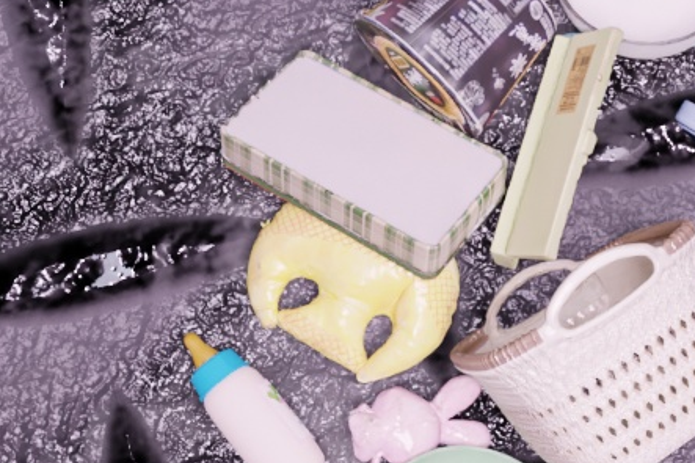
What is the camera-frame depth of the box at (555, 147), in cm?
112.6
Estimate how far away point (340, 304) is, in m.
1.097
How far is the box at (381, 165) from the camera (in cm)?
111.7
